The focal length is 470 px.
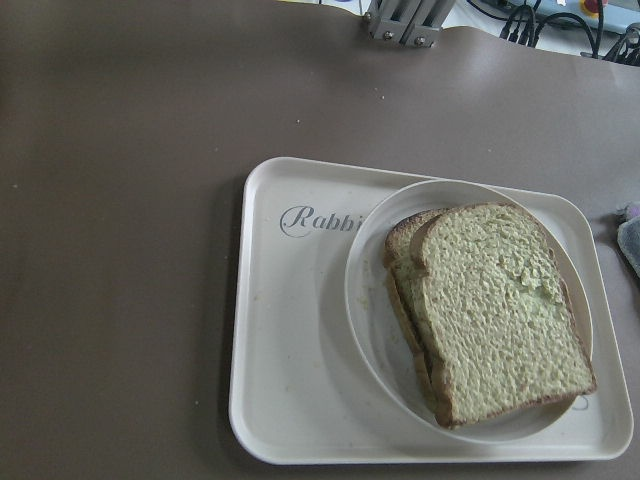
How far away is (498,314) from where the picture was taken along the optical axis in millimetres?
320

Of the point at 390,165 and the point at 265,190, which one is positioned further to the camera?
the point at 390,165

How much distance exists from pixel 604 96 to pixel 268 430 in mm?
489

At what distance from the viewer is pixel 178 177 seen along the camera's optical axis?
1.133ft

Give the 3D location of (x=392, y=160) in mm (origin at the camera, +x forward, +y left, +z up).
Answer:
(400, -62, 71)

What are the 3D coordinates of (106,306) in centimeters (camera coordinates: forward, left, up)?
(30.0, 13.8, -4.1)

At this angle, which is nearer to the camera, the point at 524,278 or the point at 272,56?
the point at 524,278

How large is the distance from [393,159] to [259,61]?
0.472 ft

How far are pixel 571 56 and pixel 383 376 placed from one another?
1.398ft

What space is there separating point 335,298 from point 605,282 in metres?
0.250

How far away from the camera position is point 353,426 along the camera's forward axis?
0.310 metres

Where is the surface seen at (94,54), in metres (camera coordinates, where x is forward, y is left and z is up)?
(0.365, 0.178, 0.148)

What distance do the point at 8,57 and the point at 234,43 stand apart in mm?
173

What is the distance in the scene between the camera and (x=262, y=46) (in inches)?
16.16

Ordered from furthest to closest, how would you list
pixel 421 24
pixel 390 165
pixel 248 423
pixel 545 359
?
pixel 421 24 > pixel 390 165 > pixel 545 359 > pixel 248 423

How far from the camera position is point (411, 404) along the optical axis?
1.065 ft

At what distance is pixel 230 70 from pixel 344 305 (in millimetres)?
219

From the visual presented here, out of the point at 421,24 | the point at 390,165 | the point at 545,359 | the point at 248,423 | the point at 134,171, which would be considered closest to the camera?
the point at 248,423

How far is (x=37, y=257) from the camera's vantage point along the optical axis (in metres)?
0.301

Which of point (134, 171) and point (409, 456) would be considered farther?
point (134, 171)

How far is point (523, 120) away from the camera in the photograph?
0.459 m

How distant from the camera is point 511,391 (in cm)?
30.0

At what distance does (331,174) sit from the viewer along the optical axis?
37.5 centimetres
